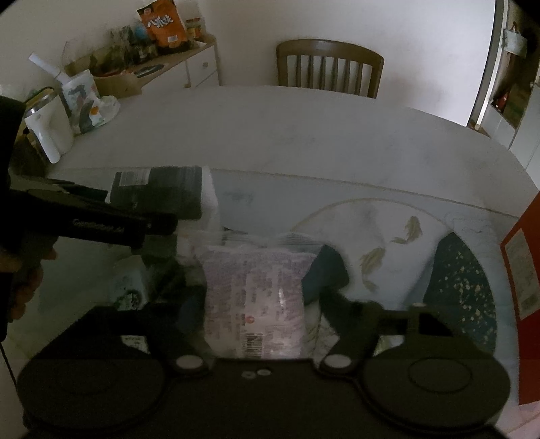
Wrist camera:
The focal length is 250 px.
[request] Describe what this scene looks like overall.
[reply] A black gripper reaches over a pale table where a pinkish packet and some other items are gathered near its jaws. A wooden chair stands at the far side of the table, with a counter holding various items at the upper left. Another dark device comes in from the left edge, and part of a red object shows at the right edge.
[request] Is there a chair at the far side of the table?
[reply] Yes, a chair with a slatted back is at the far side of the table.
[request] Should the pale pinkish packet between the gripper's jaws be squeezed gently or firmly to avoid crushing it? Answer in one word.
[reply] Gently
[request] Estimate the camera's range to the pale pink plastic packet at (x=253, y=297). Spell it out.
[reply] thirteen centimetres
